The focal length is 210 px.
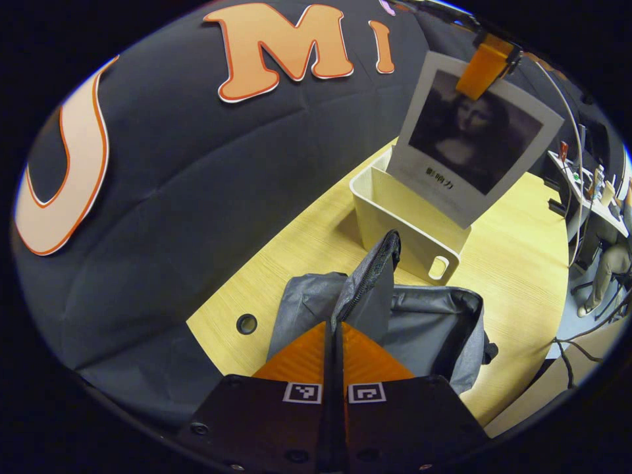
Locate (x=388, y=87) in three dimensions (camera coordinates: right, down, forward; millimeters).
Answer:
(232, -577, 507)

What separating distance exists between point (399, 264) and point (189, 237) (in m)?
0.433

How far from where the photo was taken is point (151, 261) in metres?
0.297

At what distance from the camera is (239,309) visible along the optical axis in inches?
17.73

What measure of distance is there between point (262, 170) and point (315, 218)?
0.233m

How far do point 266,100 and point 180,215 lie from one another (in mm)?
277

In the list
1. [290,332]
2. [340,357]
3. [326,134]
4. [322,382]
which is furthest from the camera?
[326,134]

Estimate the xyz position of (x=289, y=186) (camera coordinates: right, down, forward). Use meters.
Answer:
(-0.066, -0.140, 0.501)

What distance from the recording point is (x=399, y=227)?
0.337 m

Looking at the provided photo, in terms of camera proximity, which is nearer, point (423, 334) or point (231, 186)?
point (423, 334)

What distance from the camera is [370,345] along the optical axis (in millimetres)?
102

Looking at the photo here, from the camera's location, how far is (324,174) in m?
0.587

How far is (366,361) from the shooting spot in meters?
0.087

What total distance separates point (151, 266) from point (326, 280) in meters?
0.352

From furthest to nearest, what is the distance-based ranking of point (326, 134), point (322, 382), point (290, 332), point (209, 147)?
point (326, 134)
point (290, 332)
point (209, 147)
point (322, 382)

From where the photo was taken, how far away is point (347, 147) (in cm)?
58.7

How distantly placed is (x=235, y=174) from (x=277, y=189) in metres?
0.130

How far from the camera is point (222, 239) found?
42.5 cm

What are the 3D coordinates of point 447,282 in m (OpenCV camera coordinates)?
(0.250, 0.098, 0.338)

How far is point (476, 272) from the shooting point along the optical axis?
0.358 m

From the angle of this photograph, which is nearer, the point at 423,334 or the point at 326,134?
the point at 423,334

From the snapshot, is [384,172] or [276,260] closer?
[384,172]

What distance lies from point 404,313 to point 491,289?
0.717 feet
